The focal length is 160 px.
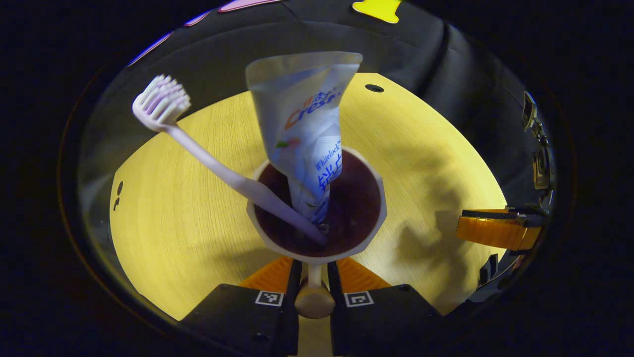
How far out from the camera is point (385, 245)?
171 mm

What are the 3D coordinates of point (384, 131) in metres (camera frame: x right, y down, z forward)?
(0.120, -0.103, 0.250)

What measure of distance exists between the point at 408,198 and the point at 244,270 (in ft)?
0.801

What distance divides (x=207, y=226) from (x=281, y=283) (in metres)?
0.161

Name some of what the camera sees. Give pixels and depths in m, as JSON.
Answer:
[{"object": "white toothbrush", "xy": [229, 176], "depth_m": 0.063}]

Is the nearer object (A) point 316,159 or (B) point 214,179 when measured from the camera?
(A) point 316,159

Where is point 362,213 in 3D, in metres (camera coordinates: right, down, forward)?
(0.031, 0.024, 0.103)

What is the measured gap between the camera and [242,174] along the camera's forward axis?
20.3cm

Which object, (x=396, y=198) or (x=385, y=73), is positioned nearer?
(x=396, y=198)

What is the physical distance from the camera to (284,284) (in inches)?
3.11

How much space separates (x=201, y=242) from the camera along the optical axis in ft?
0.542

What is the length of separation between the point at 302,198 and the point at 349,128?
207 millimetres

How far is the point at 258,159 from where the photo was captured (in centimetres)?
21.1

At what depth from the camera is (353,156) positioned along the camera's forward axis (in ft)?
0.314

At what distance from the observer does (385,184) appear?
207 mm

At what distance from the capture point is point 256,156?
213mm

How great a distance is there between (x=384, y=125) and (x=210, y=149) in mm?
316

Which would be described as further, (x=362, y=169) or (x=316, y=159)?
(x=362, y=169)
